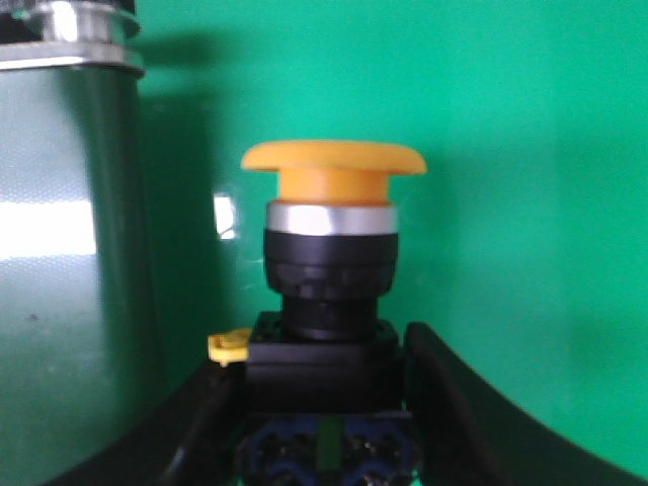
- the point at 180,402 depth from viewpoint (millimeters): 82
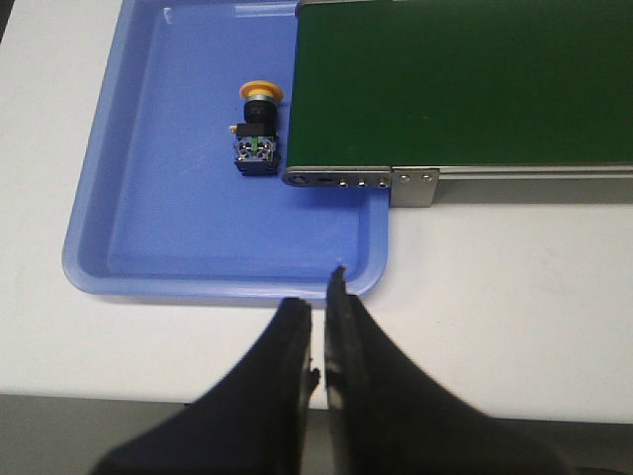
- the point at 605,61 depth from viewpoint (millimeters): 344
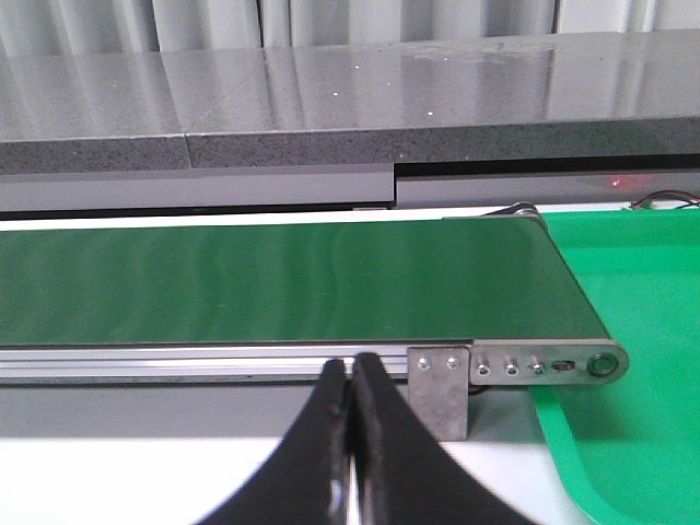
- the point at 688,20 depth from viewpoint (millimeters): 1079
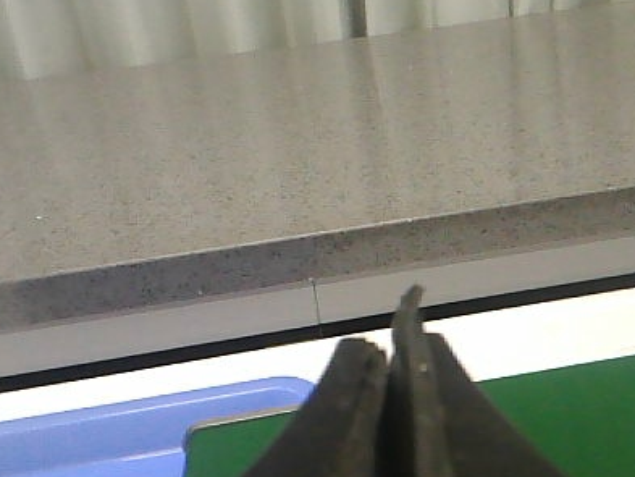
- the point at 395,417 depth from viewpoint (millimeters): 110
